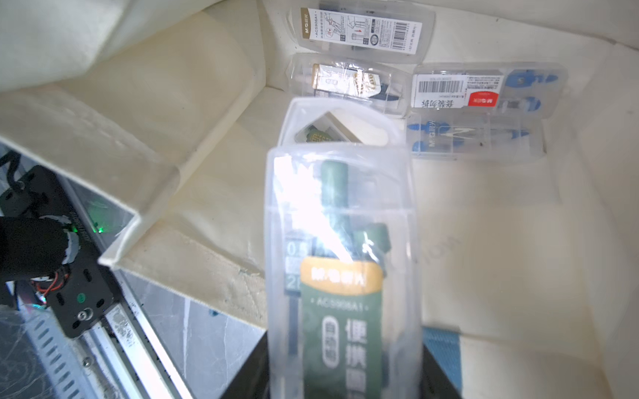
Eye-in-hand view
Depth of the spot at (34, 265) from the viewer?
around 28.8 cm

distance camera the spot at (560, 83)
around 20.1 cm

Is it more than 50 cm from the camera to the spot at (48, 384)? Reply YES or NO.
NO

How much depth separates the spot at (389, 116) from the spot at (156, 323)?
around 4.6 cm

In the actual world, the spot at (34, 265) is how far from the spot at (560, 83)?
around 54.9 cm

How much greater is the camera distance to the spot at (50, 396) than to the spot at (246, 365)?
around 22.4 cm

Compute the norm of the vector from the spot at (48, 384) to the spot at (246, 365).
around 40.2 cm

